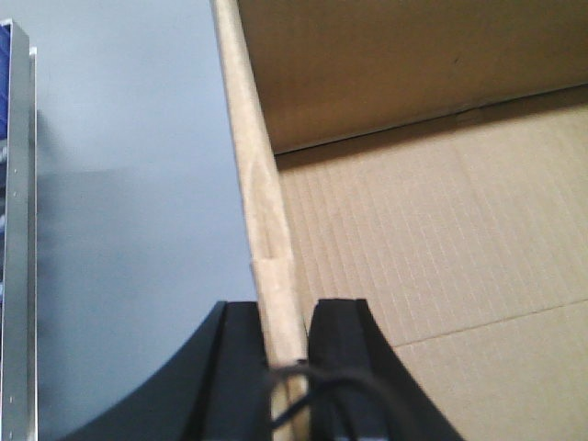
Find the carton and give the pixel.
(x=442, y=256)
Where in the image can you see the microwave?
Not found
